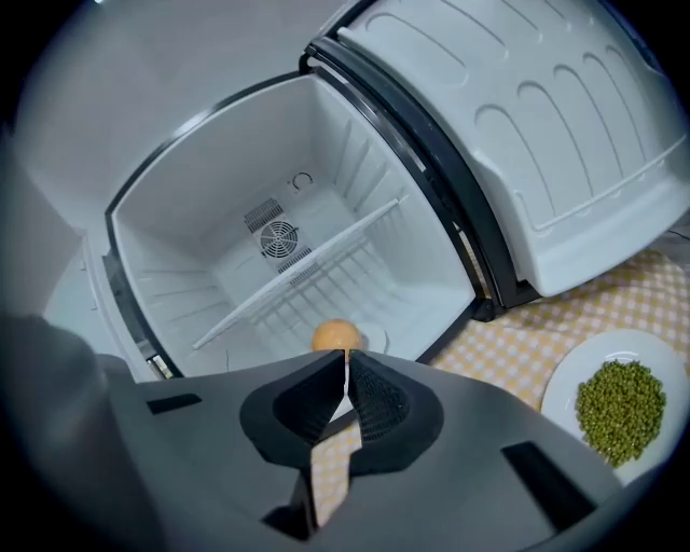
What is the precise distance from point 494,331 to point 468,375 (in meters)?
0.075

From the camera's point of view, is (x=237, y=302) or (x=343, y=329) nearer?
(x=343, y=329)

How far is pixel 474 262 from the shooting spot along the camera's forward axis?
186 millimetres

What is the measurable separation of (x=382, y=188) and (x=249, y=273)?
0.320 metres

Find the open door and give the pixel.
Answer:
(560, 184)

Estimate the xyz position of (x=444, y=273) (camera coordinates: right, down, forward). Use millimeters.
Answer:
(150, 2, 228)

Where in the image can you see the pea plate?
[570, 380]

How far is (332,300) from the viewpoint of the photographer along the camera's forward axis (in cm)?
37.5

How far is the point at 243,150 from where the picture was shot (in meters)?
0.209

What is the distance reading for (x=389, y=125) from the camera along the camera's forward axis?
0.485 ft

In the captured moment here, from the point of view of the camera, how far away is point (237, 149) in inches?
7.87

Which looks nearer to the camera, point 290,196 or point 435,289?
point 435,289

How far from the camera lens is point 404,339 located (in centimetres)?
22.6

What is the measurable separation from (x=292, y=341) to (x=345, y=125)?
0.431 meters

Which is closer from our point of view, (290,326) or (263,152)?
(263,152)

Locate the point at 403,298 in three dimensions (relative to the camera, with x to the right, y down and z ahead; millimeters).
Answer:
(121, 56, 331)

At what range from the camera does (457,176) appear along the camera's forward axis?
131 mm

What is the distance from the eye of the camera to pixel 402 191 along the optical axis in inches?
7.85

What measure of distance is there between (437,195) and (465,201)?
0.126ft
